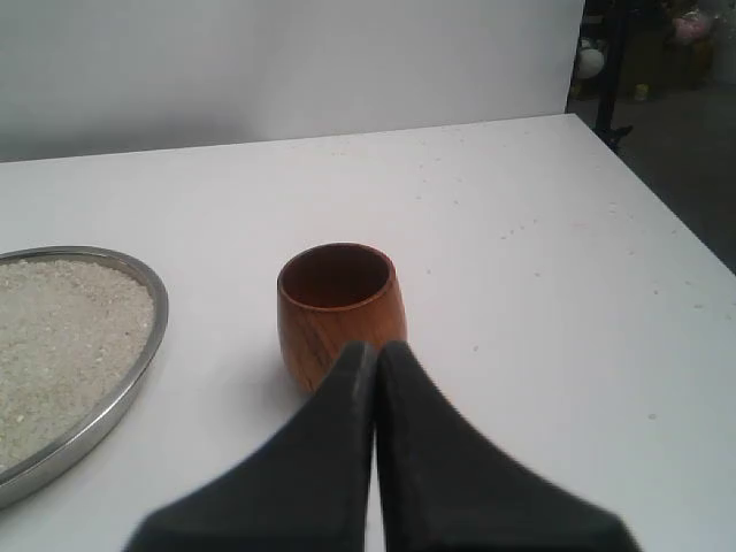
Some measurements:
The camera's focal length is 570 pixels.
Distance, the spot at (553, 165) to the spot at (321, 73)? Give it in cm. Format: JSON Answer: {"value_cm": 28.3}
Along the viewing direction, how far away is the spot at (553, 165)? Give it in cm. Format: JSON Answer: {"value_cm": 58.2}
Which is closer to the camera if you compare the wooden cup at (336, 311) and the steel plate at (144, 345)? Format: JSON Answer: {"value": "wooden cup"}
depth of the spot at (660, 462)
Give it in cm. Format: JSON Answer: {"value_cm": 29.6}
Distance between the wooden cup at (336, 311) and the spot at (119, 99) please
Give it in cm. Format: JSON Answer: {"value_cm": 52.7}
